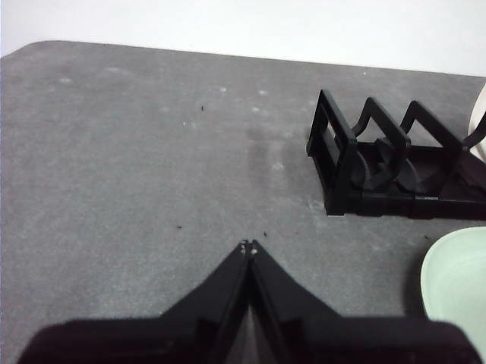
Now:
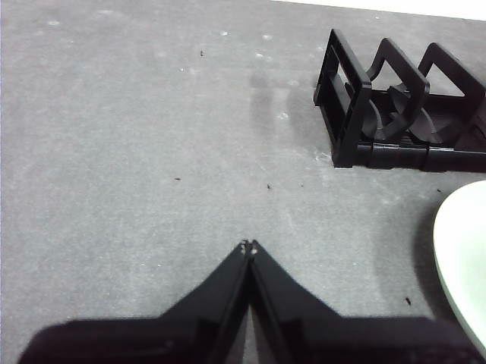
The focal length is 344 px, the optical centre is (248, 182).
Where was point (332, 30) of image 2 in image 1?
[322, 90]
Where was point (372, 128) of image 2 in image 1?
[360, 178]
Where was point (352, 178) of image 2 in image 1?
[344, 225]
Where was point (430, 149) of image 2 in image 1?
[415, 197]
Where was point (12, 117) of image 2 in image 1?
[24, 170]
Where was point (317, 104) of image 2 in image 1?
[310, 154]
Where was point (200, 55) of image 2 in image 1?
[201, 110]
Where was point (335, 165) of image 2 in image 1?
[327, 213]
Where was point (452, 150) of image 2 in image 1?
[437, 199]
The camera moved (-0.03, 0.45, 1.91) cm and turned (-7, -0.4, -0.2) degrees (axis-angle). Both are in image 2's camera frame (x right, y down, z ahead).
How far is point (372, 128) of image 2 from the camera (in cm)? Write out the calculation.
Match in image 1: (360, 178)
Lens distortion: small
With the camera's turn undone = (360, 178) rotated by (7, 0.4, 0.2) degrees = (364, 136)
Disparity in x = 364 - 372 = -8 px, too small to triangulate
Depth by eye ≈ 31.1 cm
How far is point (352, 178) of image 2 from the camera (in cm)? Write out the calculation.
Match in image 1: (344, 225)
Lens distortion: small
With the camera's turn undone = (344, 225) rotated by (7, 0.4, 0.2) degrees = (346, 183)
Disparity in x = 346 - 352 = -6 px, too small to triangulate
Depth by eye ≈ 29.6 cm
